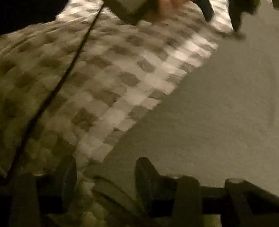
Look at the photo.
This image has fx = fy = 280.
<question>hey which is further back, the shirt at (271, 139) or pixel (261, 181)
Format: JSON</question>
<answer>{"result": "shirt at (271, 139)"}</answer>
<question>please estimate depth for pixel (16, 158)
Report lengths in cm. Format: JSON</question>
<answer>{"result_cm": 23.1}</answer>
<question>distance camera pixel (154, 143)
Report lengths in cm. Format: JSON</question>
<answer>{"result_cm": 22.3}</answer>
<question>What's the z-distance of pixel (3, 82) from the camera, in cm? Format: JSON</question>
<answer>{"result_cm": 24.6}</answer>
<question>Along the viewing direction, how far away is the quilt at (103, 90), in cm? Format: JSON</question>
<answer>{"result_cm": 25.5}</answer>
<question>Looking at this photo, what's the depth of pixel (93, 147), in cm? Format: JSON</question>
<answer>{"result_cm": 21.3}</answer>
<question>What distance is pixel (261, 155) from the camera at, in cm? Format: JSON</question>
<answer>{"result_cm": 23.4}</answer>
